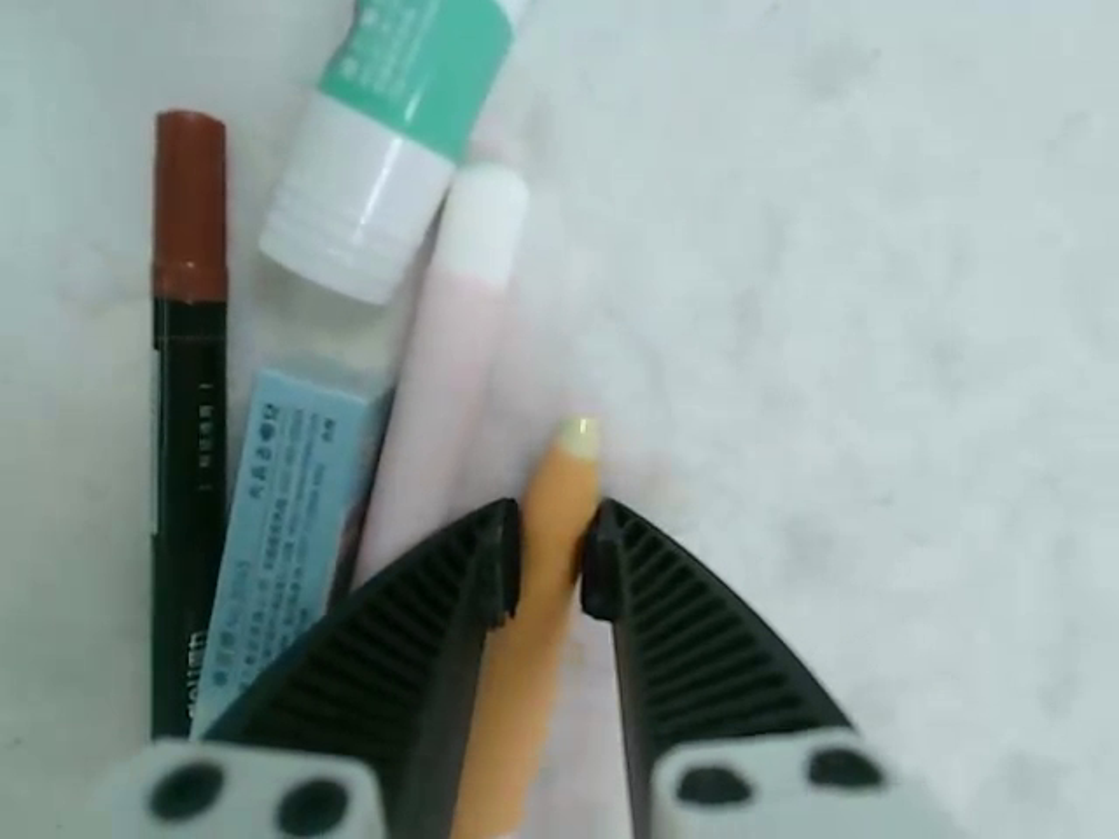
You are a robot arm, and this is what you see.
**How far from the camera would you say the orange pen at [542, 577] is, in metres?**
About 0.132 m from the camera.

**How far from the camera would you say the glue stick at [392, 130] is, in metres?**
About 0.116 m from the camera.

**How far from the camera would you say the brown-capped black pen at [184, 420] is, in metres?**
About 0.131 m from the camera.

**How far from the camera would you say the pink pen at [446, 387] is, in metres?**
About 0.133 m from the camera.

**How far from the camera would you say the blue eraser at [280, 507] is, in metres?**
About 0.129 m from the camera.

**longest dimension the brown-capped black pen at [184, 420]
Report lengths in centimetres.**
I'd guess 10.5 cm.

